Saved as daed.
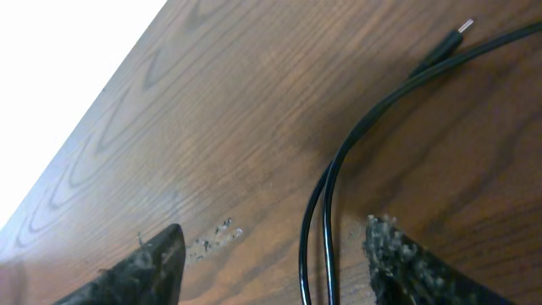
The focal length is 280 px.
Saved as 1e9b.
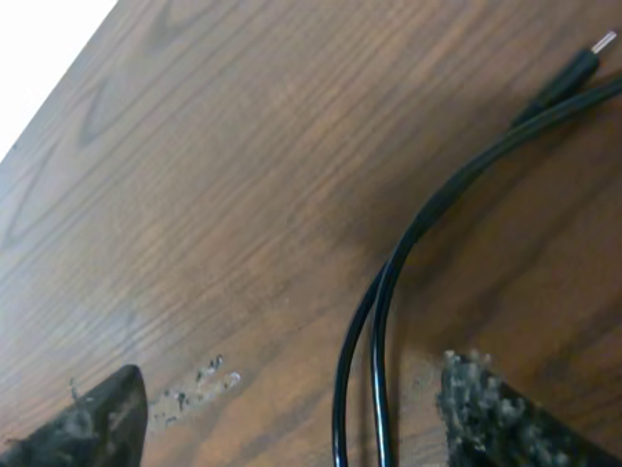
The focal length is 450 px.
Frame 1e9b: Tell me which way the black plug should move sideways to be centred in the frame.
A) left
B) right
A
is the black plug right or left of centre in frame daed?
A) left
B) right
B
